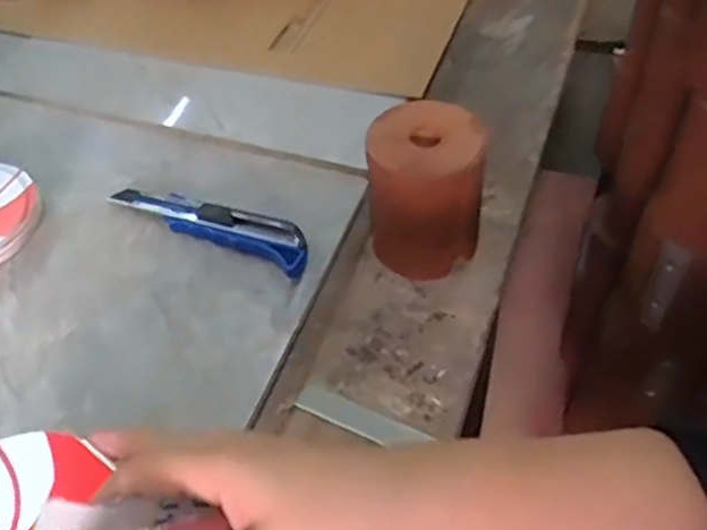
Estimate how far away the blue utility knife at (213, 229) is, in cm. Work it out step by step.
Edge pixels: (114, 193), (305, 270)
True span across the view ≈ 15.2 cm
Span in the image = √((305 − 114)² + (270 − 193)²) = 206 px
Focal length ≈ 760 px
Depth = focal length × true span / span in the image = 760 × 15.2 / 206 = 56.1 cm
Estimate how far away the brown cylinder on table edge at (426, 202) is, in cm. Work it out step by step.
Edge pixels: (426, 99), (426, 281)
True span across the view ≈ 12.6 cm
Span in the image = 281 − 99 = 182 px
Depth = focal length × true span / span in the image = 760 × 12.6 / 182 = 52.6 cm
